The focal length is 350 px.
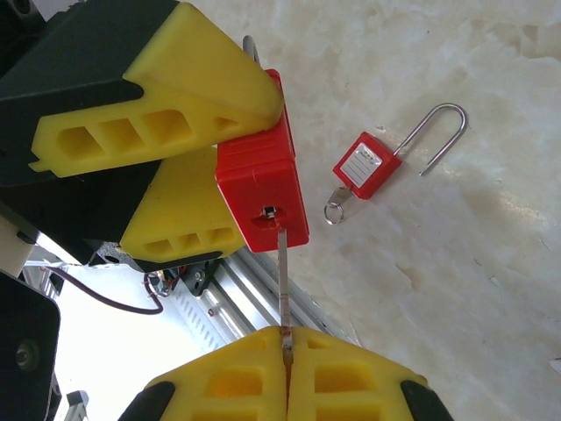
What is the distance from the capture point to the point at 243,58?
95mm

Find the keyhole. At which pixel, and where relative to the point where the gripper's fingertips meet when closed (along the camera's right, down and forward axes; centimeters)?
[270,210], offset (-0.4, -3.6, 0.8)

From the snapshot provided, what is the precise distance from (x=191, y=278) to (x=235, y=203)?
0.39 m

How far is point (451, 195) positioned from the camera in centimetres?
26.7

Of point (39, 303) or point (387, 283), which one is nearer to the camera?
point (39, 303)

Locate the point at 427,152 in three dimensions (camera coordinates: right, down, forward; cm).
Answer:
(11.9, -5.0, 27.9)

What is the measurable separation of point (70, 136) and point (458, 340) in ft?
0.92

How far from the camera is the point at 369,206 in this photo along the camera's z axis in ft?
1.02

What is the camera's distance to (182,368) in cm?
6.9

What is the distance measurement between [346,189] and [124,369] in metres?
0.51

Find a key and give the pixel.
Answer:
(283, 281)

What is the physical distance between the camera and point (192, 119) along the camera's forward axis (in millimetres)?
87

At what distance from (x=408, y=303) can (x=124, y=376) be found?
0.52 m

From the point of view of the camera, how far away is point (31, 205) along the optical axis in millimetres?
111

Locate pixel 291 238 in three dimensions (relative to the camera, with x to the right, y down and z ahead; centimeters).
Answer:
(0.3, 0.8, 11.2)

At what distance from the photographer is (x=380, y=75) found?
1.008 ft

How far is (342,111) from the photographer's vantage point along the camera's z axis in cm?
33.1

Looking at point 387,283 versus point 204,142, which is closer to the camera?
point 204,142

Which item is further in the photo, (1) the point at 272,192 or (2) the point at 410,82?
(2) the point at 410,82
